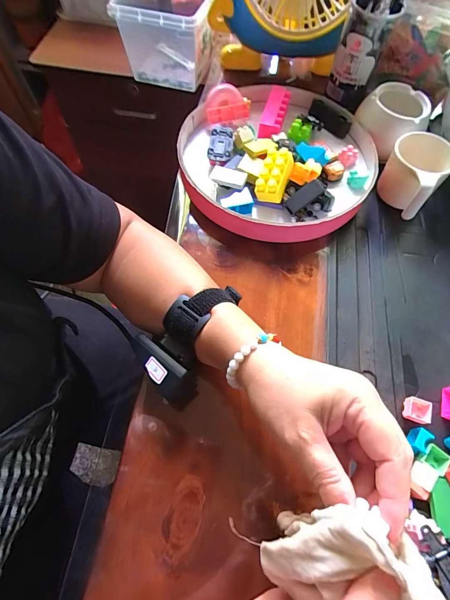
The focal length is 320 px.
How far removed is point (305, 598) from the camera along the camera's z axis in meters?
0.187

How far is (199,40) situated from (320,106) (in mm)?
253

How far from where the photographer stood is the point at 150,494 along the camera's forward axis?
27.8 centimetres

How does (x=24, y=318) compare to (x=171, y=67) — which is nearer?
(x=24, y=318)

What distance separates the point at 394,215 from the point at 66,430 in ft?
2.036

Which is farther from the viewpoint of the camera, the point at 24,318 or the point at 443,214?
the point at 443,214

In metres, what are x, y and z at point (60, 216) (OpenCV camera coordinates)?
(-0.132, -0.067, 0.257)

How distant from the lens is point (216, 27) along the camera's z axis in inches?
20.21

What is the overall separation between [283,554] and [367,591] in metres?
0.045

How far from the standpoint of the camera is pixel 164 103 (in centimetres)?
65.5

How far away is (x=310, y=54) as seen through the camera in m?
0.528

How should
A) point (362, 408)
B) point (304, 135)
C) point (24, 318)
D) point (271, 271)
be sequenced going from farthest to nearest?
point (304, 135) > point (271, 271) > point (24, 318) > point (362, 408)

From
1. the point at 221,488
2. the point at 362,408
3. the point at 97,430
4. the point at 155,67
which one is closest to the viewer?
the point at 362,408

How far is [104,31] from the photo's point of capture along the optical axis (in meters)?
0.678

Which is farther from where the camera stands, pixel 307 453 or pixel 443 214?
pixel 443 214

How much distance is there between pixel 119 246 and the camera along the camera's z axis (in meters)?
0.307

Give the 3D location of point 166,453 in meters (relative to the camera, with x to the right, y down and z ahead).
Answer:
(-0.054, 0.142, 0.297)

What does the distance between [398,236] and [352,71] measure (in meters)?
0.245

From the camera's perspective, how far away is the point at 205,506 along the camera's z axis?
0.279m

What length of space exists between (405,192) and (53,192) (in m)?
0.404

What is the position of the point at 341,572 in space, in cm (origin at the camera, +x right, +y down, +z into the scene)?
(6.4, 14.9, 17.6)

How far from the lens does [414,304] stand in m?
0.391

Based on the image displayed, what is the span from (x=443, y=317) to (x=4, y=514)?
48.1cm
